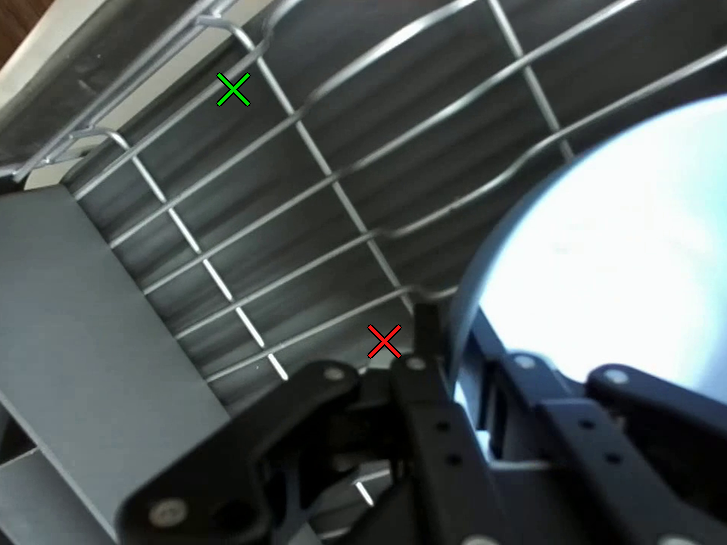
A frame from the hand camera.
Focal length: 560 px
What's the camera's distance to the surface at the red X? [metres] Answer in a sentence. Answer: It's about 0.278 meters away.
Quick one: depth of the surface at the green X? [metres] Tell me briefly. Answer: Around 0.246 meters.
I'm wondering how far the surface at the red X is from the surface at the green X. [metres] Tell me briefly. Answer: 0.138 meters
